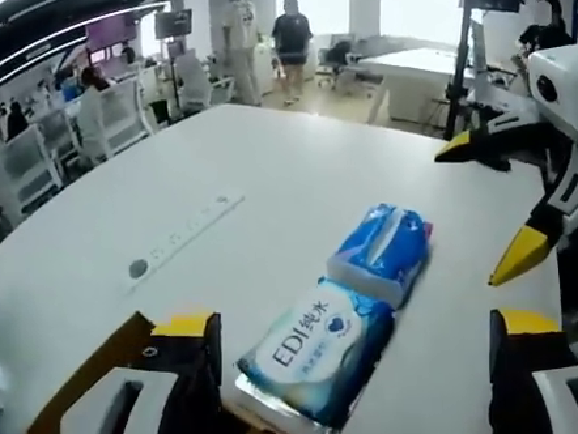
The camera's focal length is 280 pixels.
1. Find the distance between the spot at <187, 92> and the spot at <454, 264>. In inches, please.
About 133.1 in
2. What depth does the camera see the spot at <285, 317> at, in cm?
About 25.5 cm
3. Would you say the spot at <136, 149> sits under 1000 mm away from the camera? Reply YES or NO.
YES
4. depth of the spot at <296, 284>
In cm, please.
About 36.0 cm
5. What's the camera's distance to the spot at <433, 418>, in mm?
About 193 mm
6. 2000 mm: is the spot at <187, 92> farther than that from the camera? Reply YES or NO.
YES
